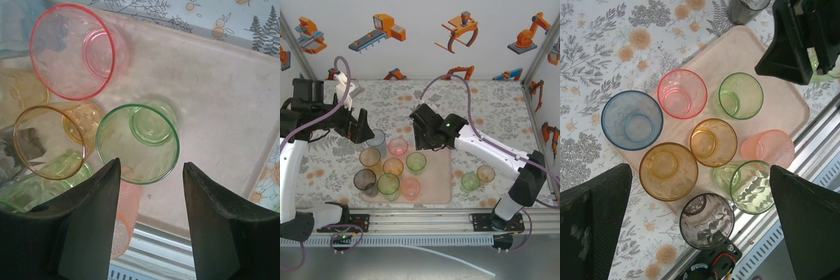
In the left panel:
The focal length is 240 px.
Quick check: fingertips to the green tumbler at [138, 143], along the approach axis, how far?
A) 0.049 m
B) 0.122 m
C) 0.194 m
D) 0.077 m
B)
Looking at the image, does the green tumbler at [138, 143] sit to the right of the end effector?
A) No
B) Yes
A)
